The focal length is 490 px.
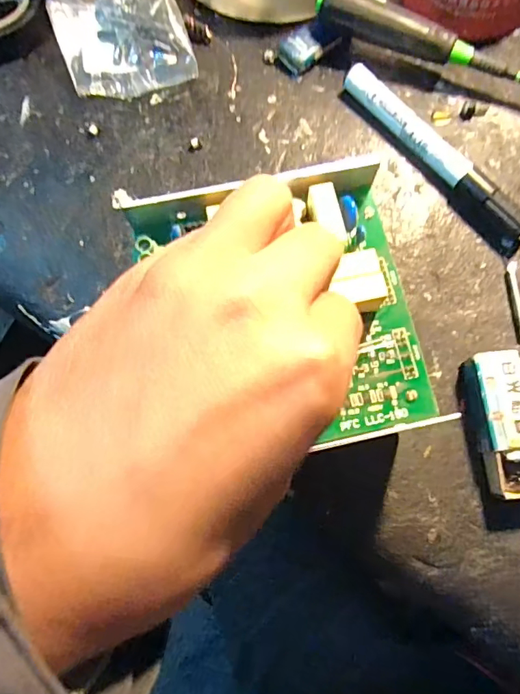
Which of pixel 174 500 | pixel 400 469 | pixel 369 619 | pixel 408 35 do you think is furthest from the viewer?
pixel 369 619

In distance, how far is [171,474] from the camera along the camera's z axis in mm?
101

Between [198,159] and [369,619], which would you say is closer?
[198,159]

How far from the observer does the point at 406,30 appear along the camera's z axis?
0.913 feet

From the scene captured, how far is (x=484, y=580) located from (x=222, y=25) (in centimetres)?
35.8

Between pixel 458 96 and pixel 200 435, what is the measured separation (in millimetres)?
292

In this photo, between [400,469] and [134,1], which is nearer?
[400,469]

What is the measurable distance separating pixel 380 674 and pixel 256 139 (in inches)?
14.48

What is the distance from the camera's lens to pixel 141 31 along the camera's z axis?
0.987ft

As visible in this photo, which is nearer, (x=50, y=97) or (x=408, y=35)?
(x=408, y=35)

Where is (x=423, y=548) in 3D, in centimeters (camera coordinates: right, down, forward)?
(7.9, 9.7, 23.8)

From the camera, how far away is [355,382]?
0.20 m

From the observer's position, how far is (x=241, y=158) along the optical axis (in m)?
0.29

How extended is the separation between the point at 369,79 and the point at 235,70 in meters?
0.09

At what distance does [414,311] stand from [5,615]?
22.9 cm

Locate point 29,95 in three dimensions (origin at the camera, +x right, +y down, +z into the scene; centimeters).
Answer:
(-14.8, -16.3, 31.5)

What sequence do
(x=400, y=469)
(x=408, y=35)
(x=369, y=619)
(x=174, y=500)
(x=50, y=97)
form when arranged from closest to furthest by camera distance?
(x=174, y=500), (x=400, y=469), (x=408, y=35), (x=50, y=97), (x=369, y=619)

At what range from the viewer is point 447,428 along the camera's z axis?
0.25 m

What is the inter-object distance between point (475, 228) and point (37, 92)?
28.8cm

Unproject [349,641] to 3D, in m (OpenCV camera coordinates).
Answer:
(0.064, 0.208, 0.357)

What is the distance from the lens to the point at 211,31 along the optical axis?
12.31 inches

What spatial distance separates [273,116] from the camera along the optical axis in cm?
29.6

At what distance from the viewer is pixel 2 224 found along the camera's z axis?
293mm
